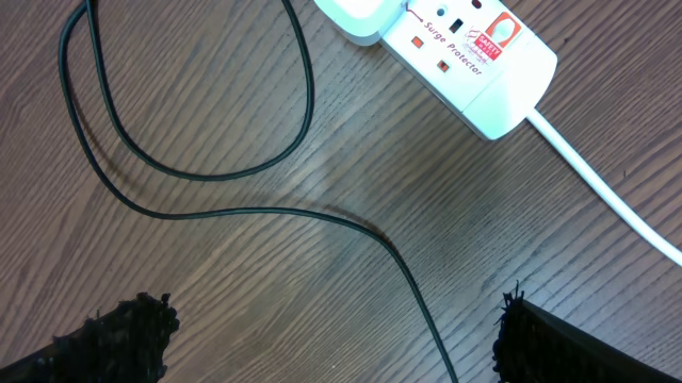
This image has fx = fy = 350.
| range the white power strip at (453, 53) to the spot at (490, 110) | 4.3 centimeters. |
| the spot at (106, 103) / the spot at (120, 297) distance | 17.2 centimeters. |
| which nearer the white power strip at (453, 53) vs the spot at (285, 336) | The white power strip at (453, 53). |
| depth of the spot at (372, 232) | 26.3 centimeters. |
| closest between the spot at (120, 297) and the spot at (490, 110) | The spot at (490, 110). |
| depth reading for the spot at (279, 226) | 28.0 centimeters. |
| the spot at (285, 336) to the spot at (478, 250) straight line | 17.6 centimeters. |
